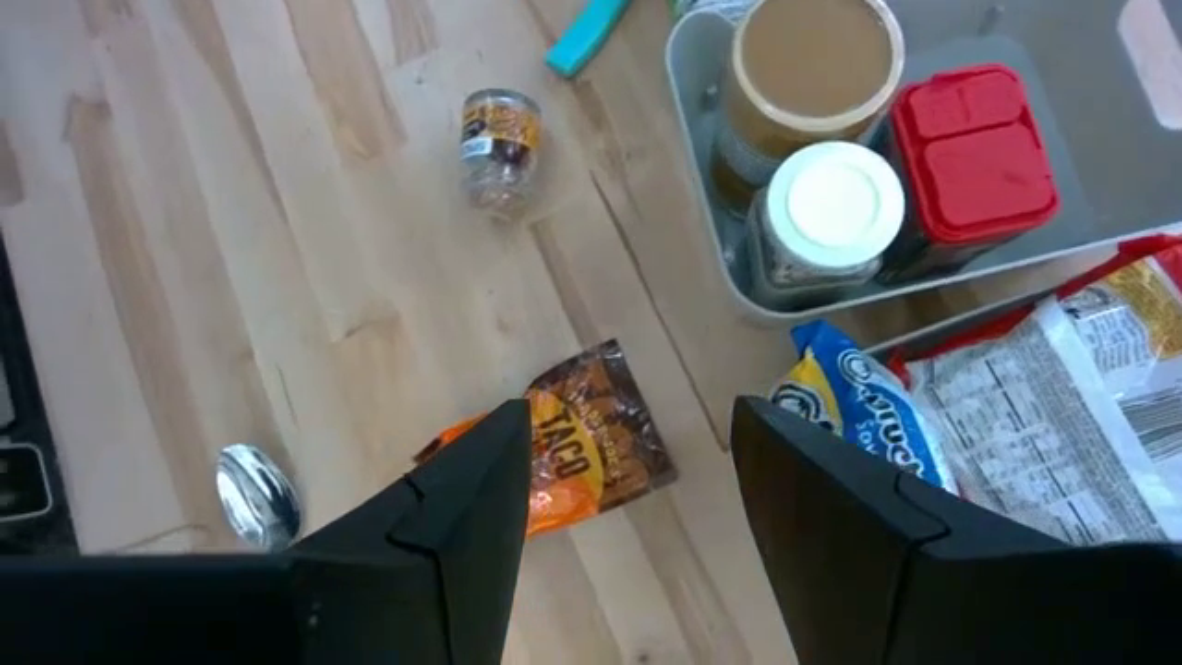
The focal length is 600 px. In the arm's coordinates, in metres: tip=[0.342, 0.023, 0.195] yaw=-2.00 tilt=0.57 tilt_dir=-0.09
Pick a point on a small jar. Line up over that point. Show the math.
Small jar: pixel (501, 145)
Where the gripper would land: (689, 431)
Error right in the picture ≈ -0.087 m
Error up in the picture ≈ 0.142 m
Picture right, in the arm's axes = (cos(yaw), sin(yaw)) = (cos(-2.00), sin(-2.00)) = (-0.416, -0.909)
Picture up, in the arm's axes = (-sin(yaw), cos(yaw)) = (0.909, -0.416)
Move = error right × picture right + error up × picture up = -0.087 × (-0.416, -0.909) + 0.142 × (0.909, -0.416) = (0.165, 0.020) m
Target = tip + move = (0.342, 0.023) + (0.165, 0.020) = (0.507, 0.043) m
Length of the move = √(0.165² + 0.020²) = 0.166 m
Lined up before moving (within 0.02 m)? 0.166 ≥ 0.02, so no
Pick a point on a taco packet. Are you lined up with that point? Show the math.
Taco packet: pixel (575, 444)
Where the gripper would land: (689, 431)
Error right in the picture ≈ -0.058 m
Error up in the picture ≈ -0.006 m
Picture right, in the arm's axes = (cos(yaw), sin(yaw)) = (cos(-2.00), sin(-2.00)) = (-0.416, -0.909)
Picture up, in the arm's axes = (-sin(yaw), cos(yaw)) = (0.909, -0.416)
Move = error right × picture right + error up × picture up = -0.058 × (-0.416, -0.909) + (-0.006) × (0.909, -0.416) = (0.019, 0.055) m
Target = tip + move = (0.342, 0.023) + (0.019, 0.055) = (0.361, 0.078) m
Length of the move = √(0.019² + 0.055²) = 0.058 m
Lined up (within 0.02 m)? 0.058 ≥ 0.02, so no
